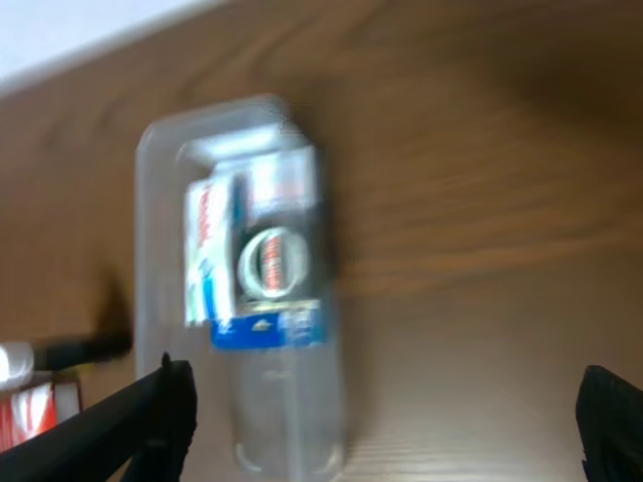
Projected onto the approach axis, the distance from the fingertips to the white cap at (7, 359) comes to 0.203 metres.
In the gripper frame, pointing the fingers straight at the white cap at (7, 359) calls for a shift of 0.309 metres left and 0.163 metres down.
